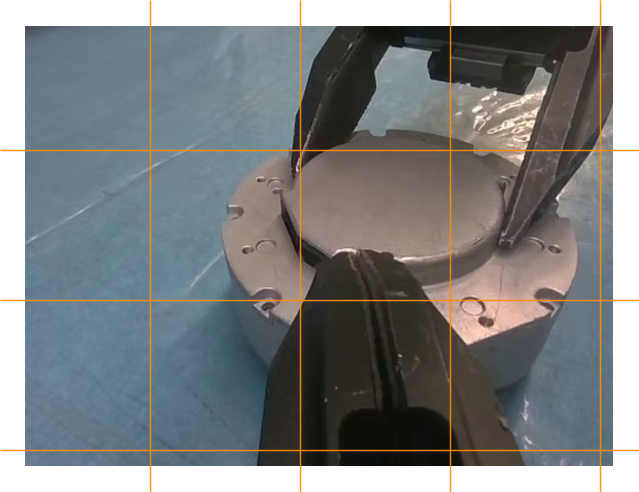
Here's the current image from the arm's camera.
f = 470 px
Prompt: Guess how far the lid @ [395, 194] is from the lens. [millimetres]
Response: The camera is 134 mm from the lid @ [395, 194].

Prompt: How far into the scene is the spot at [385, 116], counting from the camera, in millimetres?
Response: About 278 mm from the camera.

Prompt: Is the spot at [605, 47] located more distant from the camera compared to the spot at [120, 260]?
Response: no

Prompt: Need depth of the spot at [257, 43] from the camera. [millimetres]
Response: The camera is 395 mm from the spot at [257, 43].

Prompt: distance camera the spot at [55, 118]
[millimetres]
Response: The depth is 300 mm.

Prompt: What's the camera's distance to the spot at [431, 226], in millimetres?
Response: Estimated at 124 mm.

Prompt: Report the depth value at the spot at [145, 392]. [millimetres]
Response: 145 mm from the camera.

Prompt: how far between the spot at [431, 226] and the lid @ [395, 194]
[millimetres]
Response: Just about 16 mm.

